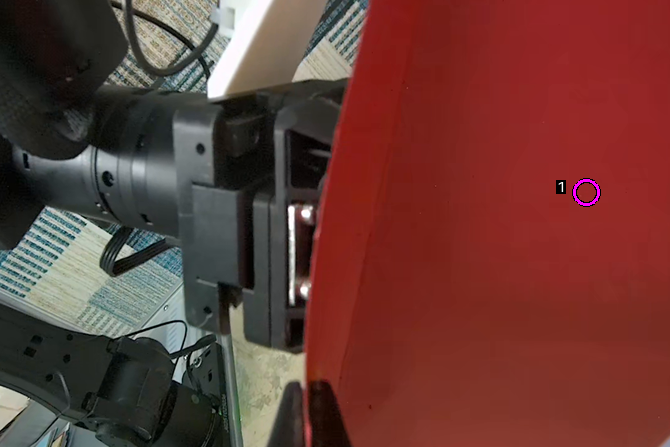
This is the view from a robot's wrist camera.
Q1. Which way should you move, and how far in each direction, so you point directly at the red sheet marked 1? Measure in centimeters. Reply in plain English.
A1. Slide 5.4 cm right and 4.9 cm up.

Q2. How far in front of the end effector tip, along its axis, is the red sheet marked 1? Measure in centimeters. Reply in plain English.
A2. Something like 0.9 cm.

